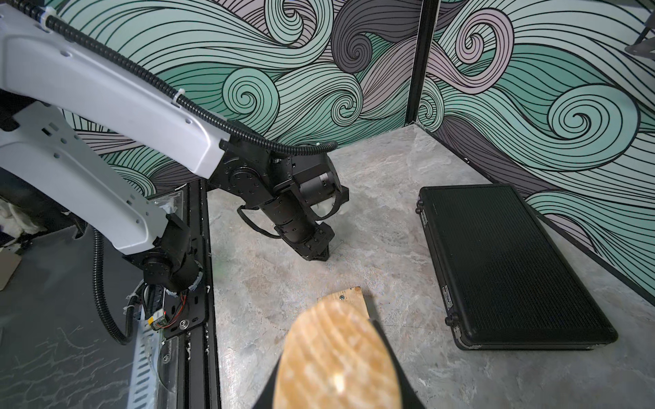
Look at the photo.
what is distance of the spot at pixel (187, 339) to the camera
Give it in cm. -> 40.2 cm.
What distance is the spot at pixel (149, 132) from the camera at? Give it in cm. -> 23.5 cm.
Determine whether the spot at pixel (127, 331) is positioned at a distance of less than 73 cm from the camera. Reply YES or NO. -> YES.
I need to know if the spot at pixel (300, 265) is closer than 80 cm to the camera. Reply YES or NO. -> YES.
So how much further back is the spot at pixel (129, 324) than the spot at pixel (256, 143), then? Give it in cm. -> 12.3 cm.
What's the z-distance of the spot at pixel (586, 56) from the camera? Give it in cm. -> 42.6 cm.
Between the spot at pixel (149, 132) and the spot at pixel (586, 56), how far is it? Give it in cm. -> 71.3 cm.
Not the pixel distance, the real one: how far is the spot at pixel (256, 143) from the spot at pixel (129, 324)? Give it in cm. -> 39.6 cm.
